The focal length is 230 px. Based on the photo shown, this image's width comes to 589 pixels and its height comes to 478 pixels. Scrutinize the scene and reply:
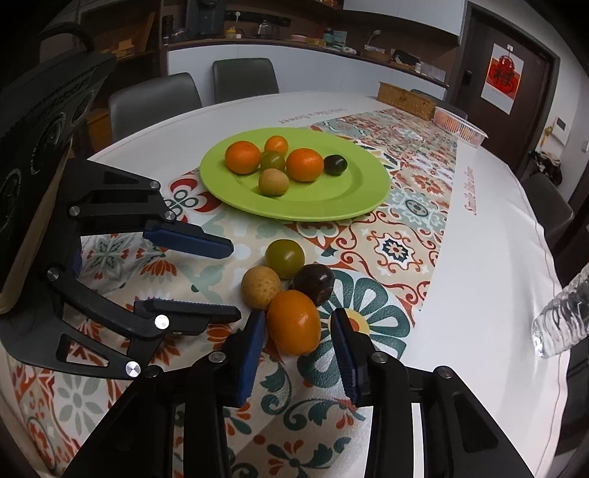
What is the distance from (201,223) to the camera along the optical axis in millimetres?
190

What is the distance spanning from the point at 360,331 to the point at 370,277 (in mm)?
47

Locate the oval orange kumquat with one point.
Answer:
[293,321]

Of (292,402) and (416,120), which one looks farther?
(416,120)

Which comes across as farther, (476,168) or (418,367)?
(476,168)

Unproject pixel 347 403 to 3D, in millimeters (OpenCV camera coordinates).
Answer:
(29, 87, 109)

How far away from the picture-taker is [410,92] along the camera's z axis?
68.2 cm

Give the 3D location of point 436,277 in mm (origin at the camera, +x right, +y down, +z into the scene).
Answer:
(124, 22, 176)

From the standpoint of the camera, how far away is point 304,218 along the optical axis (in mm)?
175

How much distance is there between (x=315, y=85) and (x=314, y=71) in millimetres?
112

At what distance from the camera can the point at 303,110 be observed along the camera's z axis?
47.5cm

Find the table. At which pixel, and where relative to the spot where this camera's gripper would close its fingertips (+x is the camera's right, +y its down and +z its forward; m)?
[489,235], offset (0.269, -0.061, 0.106)

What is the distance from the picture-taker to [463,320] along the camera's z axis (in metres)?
0.15

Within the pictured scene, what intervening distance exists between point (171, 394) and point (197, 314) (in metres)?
0.05

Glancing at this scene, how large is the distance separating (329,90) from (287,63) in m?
0.57

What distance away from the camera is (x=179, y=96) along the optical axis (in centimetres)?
62.8

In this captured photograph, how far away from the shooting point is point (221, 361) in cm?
7.3

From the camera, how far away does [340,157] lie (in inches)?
9.49

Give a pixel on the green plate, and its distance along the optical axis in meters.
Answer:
(368, 191), 0.219 meters

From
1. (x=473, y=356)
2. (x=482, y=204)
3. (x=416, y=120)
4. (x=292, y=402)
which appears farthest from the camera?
(x=416, y=120)
